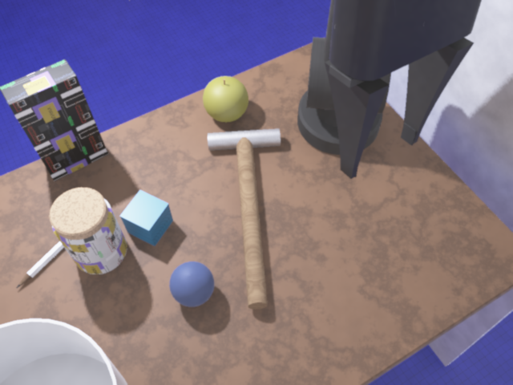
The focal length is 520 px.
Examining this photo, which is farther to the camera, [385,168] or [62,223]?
[385,168]

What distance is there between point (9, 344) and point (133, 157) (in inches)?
12.90

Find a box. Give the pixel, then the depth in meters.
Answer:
[56,119], 0.700 meters

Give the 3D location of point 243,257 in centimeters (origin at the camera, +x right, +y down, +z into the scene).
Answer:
(-1.8, 8.9, 71.6)

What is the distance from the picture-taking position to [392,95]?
0.959 m

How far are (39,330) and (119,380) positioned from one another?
109mm

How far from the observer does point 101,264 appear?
26.64 inches

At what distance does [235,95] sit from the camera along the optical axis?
0.795m

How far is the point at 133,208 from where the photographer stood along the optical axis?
705 millimetres

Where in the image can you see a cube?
[147,217]

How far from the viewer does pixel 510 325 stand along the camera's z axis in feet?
4.307

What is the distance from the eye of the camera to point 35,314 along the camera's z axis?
2.214 ft

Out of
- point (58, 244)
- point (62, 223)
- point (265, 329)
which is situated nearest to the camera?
point (62, 223)

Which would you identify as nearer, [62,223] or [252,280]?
[62,223]

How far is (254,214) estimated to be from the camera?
725mm

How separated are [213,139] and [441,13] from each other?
1.724 ft

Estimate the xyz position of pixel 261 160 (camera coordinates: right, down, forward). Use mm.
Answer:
(8, -48, 803)

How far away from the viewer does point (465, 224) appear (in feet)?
2.436

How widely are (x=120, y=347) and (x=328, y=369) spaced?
257 millimetres
